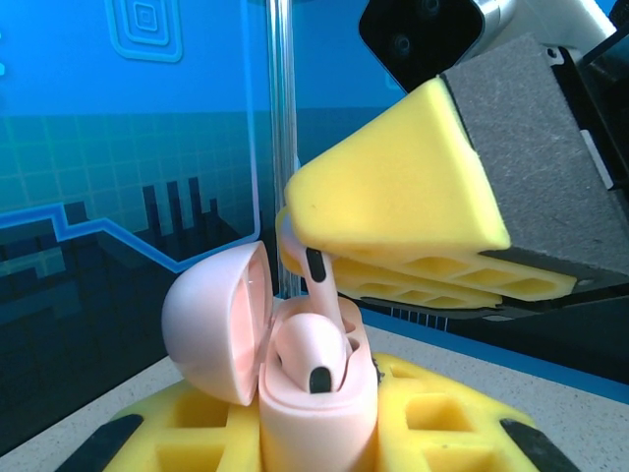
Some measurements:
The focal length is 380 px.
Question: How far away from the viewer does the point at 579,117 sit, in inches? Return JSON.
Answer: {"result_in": 3.7}

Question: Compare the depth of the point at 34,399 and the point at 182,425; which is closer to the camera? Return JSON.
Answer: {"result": "point at 182,425"}

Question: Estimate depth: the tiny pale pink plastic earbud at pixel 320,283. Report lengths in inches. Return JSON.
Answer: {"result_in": 3.1}

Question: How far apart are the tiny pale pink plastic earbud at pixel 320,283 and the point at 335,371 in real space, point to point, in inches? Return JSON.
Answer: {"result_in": 0.8}

